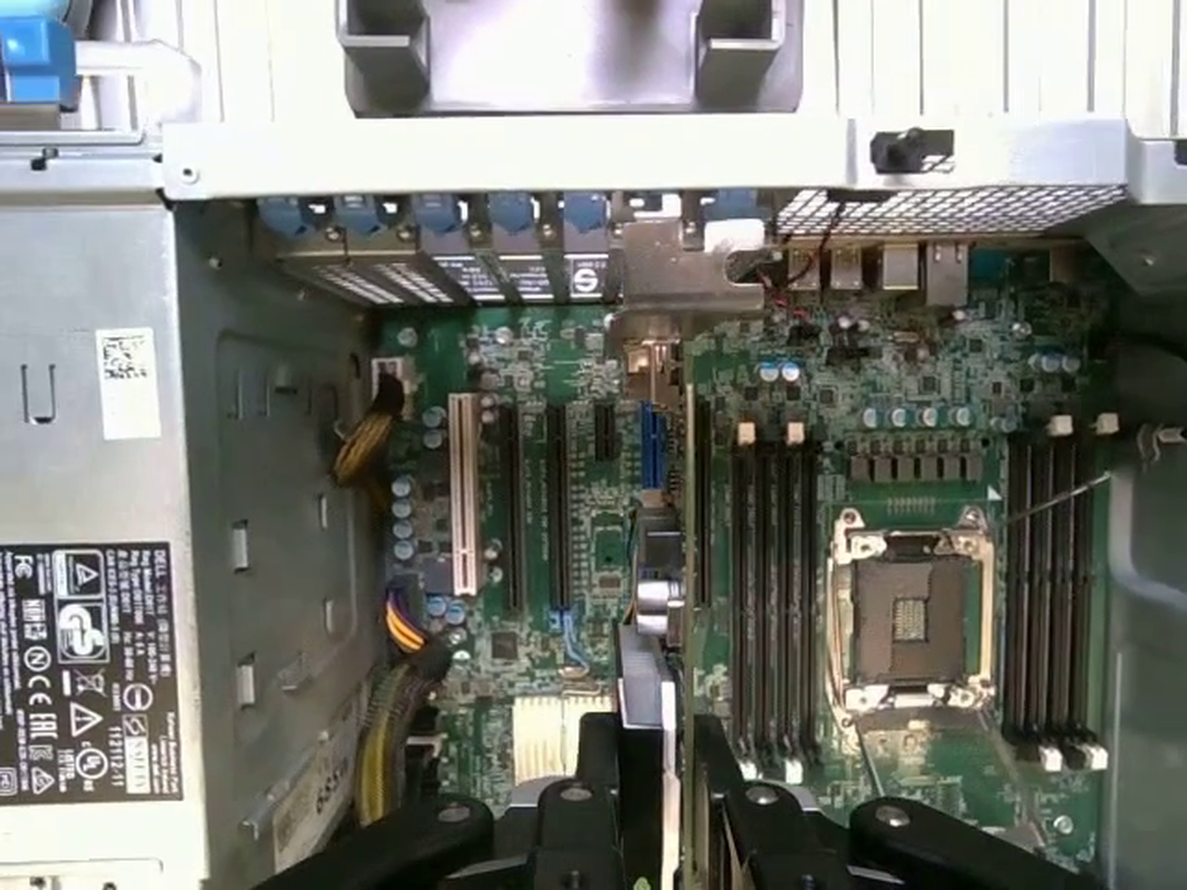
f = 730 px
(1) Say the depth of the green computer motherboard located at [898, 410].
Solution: around 12.4 in
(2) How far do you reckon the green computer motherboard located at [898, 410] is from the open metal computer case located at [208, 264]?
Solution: around 10.5 in
